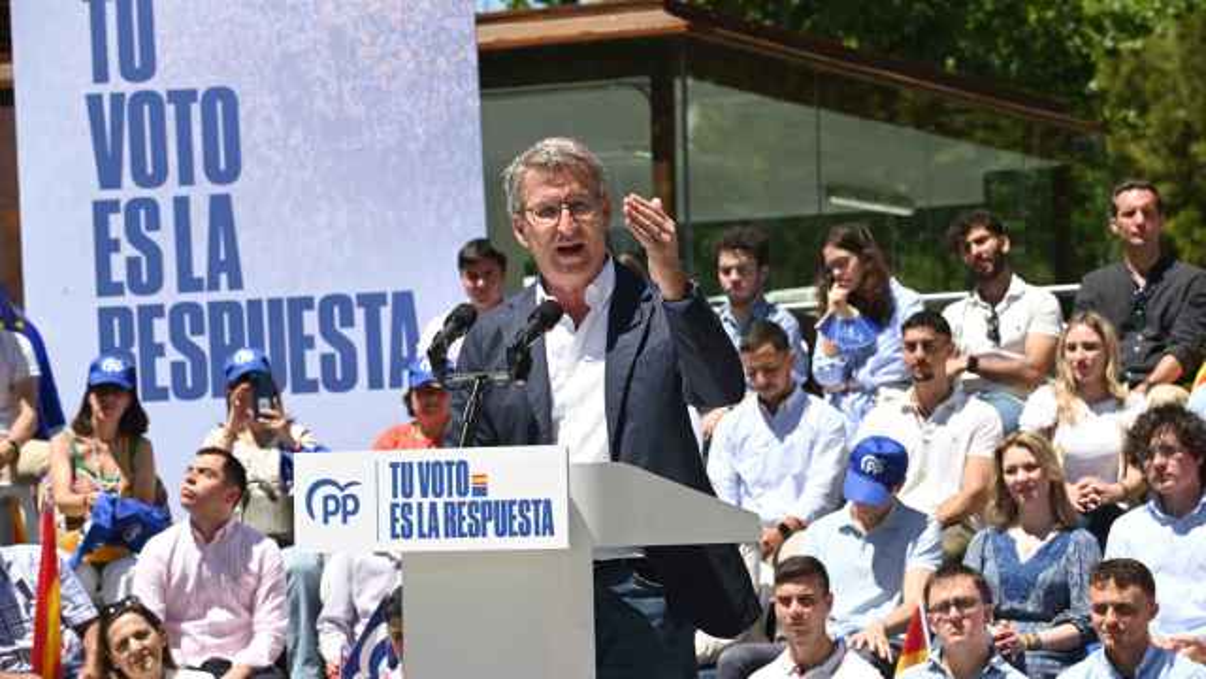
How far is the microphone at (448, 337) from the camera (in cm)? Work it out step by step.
Edges: (469, 302), (436, 378)
True size across the line of sight: about 16.8 cm
Apparent size = sqrt((469 - 436)^2 + (378 - 302)^2) = 83 px
Focal length: about 4160 px
Depth = focal length * true size / apparent size = 4160 * 16.8 / 83 = 842.0 cm
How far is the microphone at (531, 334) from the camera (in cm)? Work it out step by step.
Edges: (555, 299), (509, 376)
True size across the line of sight: about 17.8 cm
Apparent size = sqrt((555 - 509)^2 + (376 - 299)^2) = 90 px
Depth = focal length * true size / apparent size = 4160 * 17.8 / 90 = 822.8 cm
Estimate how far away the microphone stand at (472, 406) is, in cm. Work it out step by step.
Edges: (509, 373), (455, 444)
True size across the line of sight: about 17.8 cm
Apparent size = sqrt((509 - 455)^2 + (444 - 373)^2) = 89 px
Depth = focal length * true size / apparent size = 4160 * 17.8 / 89 = 832.0 cm
